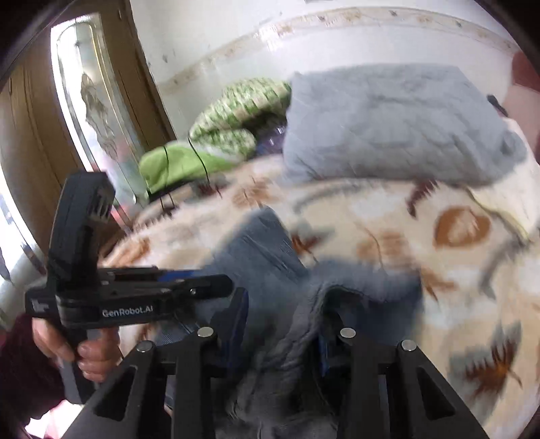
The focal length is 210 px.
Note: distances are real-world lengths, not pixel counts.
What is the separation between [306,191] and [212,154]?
0.33m

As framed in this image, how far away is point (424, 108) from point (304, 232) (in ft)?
1.31

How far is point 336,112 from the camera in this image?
421 millimetres

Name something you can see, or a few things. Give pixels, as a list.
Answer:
- cream leaf-print blanket [455,270]

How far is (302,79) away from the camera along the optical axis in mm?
490

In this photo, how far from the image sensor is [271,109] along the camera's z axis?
60.3 cm

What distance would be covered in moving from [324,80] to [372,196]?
374mm

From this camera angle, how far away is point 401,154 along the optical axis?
34.6cm

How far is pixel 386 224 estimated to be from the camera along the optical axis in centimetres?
32.2

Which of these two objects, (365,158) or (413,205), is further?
(365,158)

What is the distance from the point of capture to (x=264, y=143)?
26.39 inches

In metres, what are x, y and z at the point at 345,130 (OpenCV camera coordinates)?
(0.160, -0.241, 0.398)

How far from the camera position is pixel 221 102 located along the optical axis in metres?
0.60

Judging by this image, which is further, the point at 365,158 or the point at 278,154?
the point at 278,154

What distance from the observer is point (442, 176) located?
12.98 inches

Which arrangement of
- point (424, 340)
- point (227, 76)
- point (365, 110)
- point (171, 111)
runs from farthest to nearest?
point (171, 111) > point (227, 76) > point (365, 110) > point (424, 340)

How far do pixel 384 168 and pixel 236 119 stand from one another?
0.48 metres

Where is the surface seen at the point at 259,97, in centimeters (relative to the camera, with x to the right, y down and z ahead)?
(-4.6, -45.1, 55.4)
